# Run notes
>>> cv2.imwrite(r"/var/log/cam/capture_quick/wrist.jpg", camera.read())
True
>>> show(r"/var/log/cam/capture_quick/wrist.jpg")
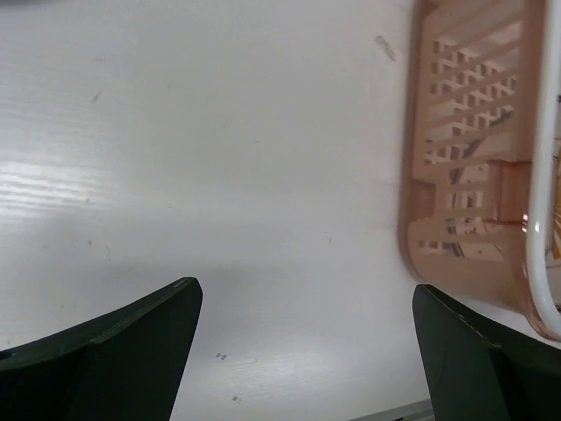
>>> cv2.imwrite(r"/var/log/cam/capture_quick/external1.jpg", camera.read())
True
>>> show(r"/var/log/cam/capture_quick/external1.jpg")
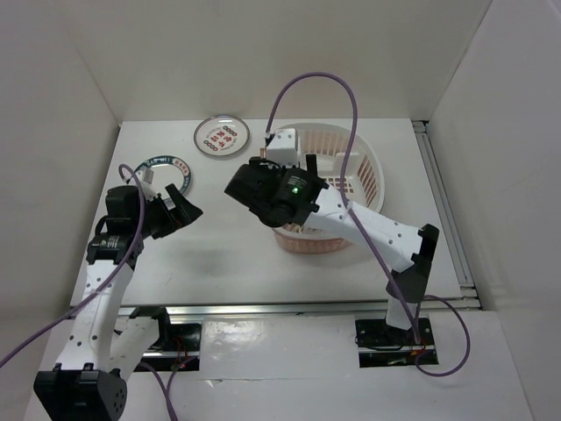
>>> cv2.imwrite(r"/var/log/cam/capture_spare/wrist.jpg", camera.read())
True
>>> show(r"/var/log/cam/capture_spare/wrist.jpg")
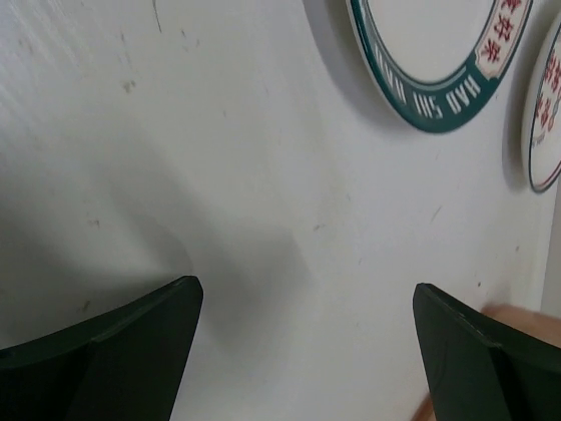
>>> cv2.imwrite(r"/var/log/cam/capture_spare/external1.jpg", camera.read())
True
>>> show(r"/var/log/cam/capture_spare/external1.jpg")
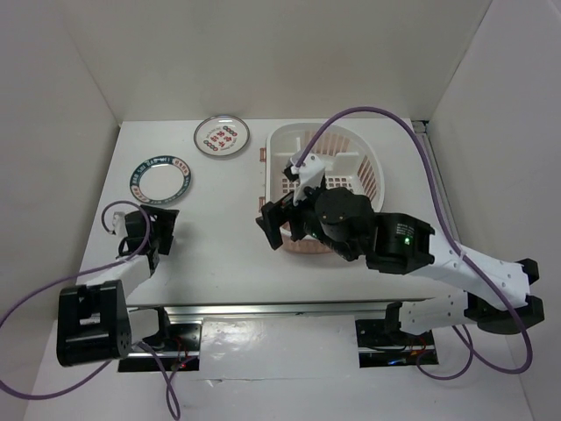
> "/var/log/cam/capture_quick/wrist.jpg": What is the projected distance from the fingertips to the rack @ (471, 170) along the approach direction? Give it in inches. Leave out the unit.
6.8
